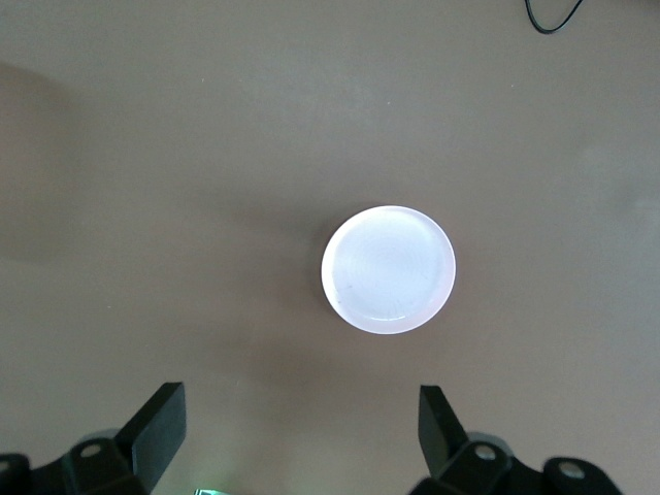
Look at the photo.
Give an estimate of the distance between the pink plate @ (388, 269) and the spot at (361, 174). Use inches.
5.4
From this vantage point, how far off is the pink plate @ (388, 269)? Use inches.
22.4
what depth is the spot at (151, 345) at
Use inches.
23.6
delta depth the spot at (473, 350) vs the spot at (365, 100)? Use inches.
3.3
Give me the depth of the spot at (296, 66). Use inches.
20.0
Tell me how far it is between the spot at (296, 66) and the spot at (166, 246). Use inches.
11.9
